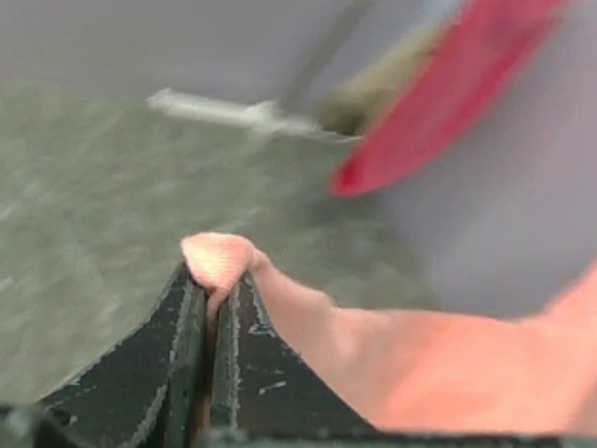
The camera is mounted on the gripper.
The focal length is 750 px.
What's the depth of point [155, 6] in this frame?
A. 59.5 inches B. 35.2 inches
B
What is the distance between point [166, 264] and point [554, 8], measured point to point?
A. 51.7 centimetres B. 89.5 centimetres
A
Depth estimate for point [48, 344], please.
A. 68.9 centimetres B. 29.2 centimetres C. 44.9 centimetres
A
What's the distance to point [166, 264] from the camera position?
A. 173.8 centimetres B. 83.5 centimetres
B
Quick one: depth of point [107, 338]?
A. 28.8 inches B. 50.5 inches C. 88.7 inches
A
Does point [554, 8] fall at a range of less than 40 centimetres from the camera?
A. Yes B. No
B
